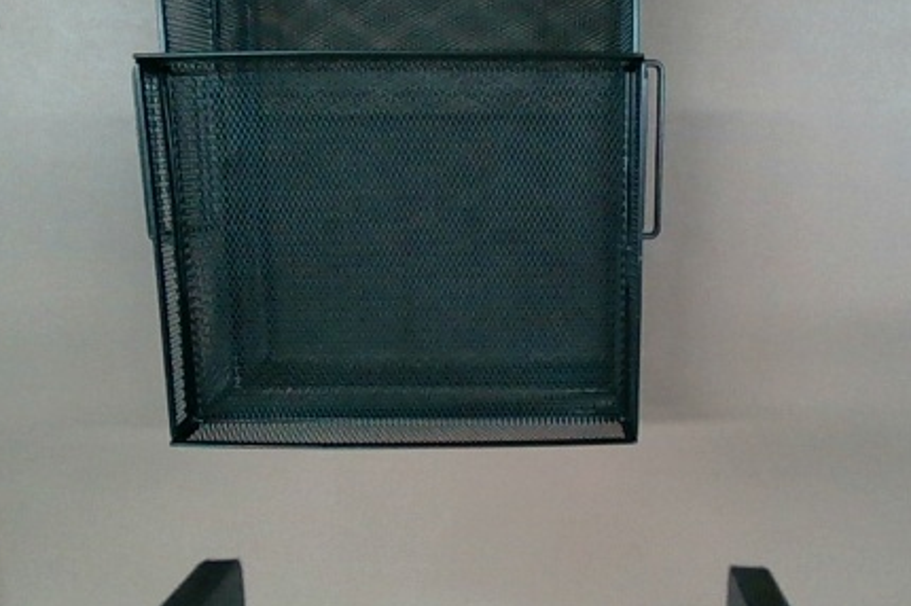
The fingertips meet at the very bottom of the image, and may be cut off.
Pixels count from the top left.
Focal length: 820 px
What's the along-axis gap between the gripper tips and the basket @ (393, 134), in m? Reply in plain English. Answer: Along the tool axis, the basket @ (393, 134) sits beyond the tool tip by 0.393 metres.
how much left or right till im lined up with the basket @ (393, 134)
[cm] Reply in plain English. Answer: To line the gripper up with the basket @ (393, 134), it needs to move 8.7 centimetres to the left.
